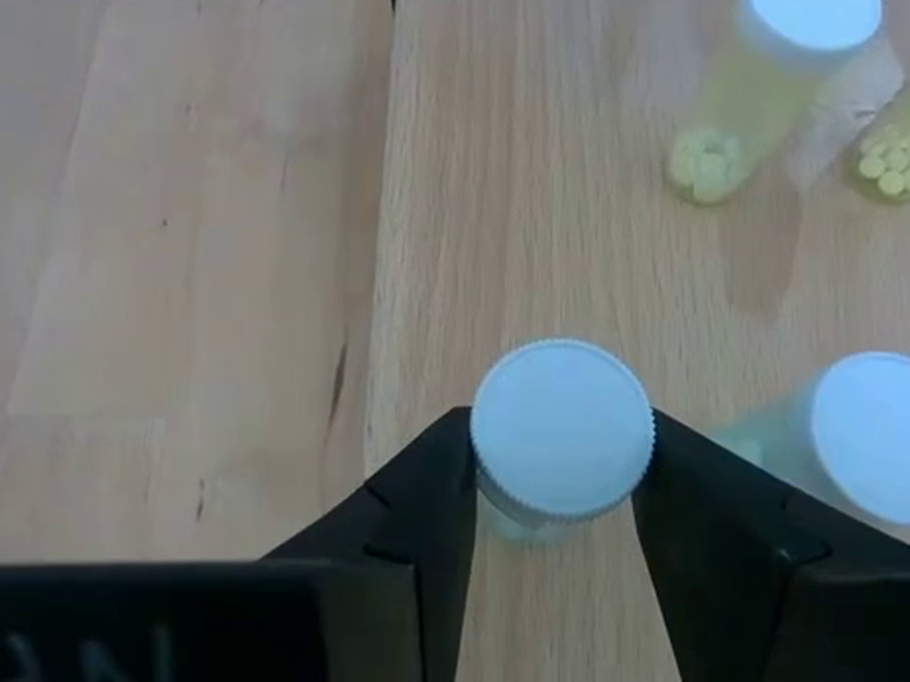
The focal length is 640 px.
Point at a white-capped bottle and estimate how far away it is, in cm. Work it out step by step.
Pixel: (561, 431)
Edge pixels: (529, 343), (588, 520)
Apparent size = sqrt((588 - 529)^2 + (520 - 343)^2) = 187 px
Real size: about 2.7 cm
Distance from the camera = focal length * real size / apparent size = 640 * 2.7 / 187 = 9.2 cm
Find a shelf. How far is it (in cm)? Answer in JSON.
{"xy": [527, 209], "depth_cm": 17.3}
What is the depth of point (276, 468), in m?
0.190
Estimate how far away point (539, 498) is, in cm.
8.7
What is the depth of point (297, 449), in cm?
19.2
